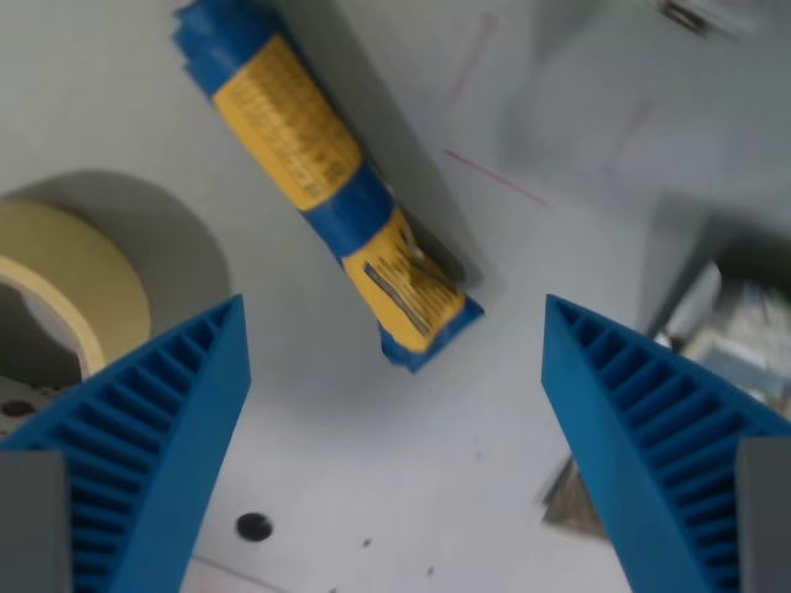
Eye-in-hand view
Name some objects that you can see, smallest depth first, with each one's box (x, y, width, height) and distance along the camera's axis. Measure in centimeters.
blue and yellow tube: [174, 0, 309, 372]; 23.9 cm
masking tape roll: [0, 201, 151, 177]; 26.5 cm

